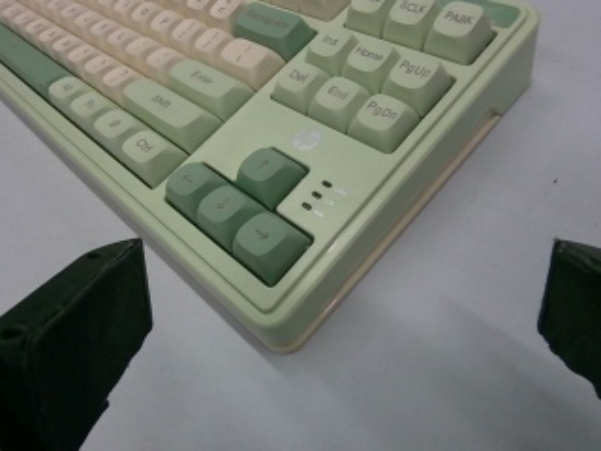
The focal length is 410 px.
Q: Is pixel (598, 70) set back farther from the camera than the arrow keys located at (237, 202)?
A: yes
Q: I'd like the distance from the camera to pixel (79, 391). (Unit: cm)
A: 7 cm
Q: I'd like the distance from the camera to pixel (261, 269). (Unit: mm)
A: 119 mm
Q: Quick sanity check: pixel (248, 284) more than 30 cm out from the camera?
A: no
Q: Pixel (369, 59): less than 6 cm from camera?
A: no
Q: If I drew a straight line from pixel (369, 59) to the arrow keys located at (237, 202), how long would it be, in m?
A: 0.07 m
